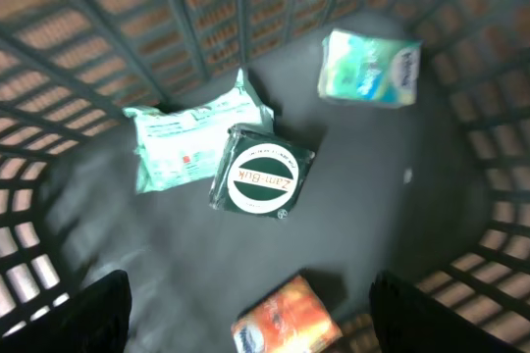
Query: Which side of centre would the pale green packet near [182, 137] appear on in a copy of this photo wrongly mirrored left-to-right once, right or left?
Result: right
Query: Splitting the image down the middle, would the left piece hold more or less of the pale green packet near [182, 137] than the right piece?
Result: more
